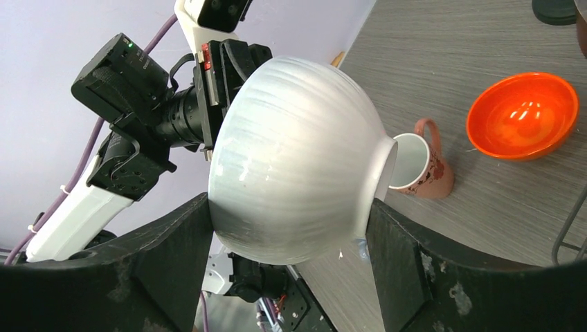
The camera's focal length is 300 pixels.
Query: Keeping the small mug where it is, which way must the white bowl at (306, 149) be moved to reach it, right or left?
Result: Right
Query: From the camera's point of view, does the small mug need to move closer or farther to get to the white bowl at (306, 149)?
Result: Closer
Query: Is the white bowl at (306, 149) too broad to fit between fingers with a 3.5 cm opening?
Result: Yes
